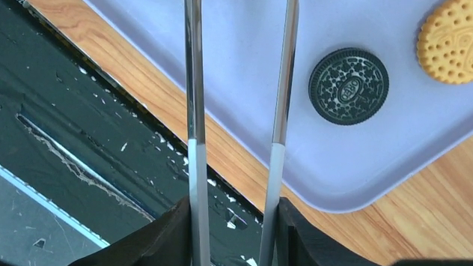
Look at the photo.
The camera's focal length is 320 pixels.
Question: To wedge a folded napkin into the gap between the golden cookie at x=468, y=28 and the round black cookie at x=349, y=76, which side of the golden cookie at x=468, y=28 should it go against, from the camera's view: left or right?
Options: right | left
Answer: left

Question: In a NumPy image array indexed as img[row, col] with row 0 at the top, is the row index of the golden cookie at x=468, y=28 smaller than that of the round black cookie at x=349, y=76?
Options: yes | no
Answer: yes

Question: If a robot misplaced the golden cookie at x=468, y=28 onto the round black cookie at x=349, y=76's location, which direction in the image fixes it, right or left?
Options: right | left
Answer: right

